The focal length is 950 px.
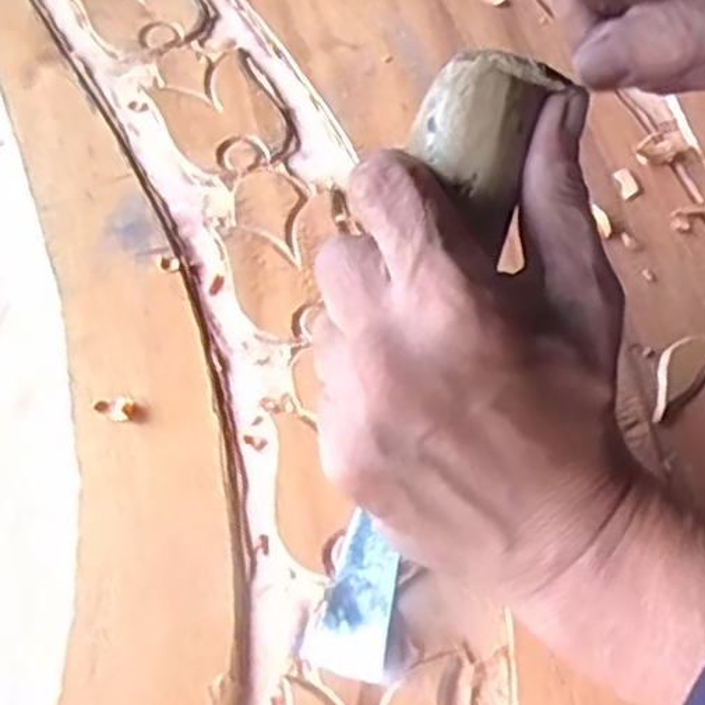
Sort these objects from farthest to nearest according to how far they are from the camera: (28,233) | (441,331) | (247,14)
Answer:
(247,14) > (28,233) > (441,331)

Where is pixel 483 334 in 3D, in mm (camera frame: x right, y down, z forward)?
(36, -5, 259)

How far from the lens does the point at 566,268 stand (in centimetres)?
28.4

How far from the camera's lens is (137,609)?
13.53 inches

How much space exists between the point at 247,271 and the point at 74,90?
13.9cm

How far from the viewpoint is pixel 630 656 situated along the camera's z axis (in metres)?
0.279

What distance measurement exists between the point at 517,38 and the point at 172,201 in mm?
186

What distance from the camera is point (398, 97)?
17.26 inches

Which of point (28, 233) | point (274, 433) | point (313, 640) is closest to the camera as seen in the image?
point (313, 640)

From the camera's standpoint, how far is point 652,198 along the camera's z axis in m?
0.399

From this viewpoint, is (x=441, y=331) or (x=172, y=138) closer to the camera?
(x=441, y=331)

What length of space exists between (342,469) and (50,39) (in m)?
0.308

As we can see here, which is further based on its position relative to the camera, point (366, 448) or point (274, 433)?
point (274, 433)

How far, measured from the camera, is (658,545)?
27.7 cm

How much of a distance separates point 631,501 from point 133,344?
209 mm

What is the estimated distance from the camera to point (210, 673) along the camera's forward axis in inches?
13.08

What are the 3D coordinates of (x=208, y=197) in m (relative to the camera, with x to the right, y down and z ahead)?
(-0.064, -0.070, 0.425)

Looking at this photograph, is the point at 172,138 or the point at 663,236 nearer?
the point at 663,236

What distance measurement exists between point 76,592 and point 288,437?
90 millimetres

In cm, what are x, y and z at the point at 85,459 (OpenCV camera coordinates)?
(-9.9, 3.9, 37.1)

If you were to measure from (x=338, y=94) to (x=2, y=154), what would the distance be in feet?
0.515

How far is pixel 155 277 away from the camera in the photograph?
0.407 metres

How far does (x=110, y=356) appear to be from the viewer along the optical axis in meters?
0.389
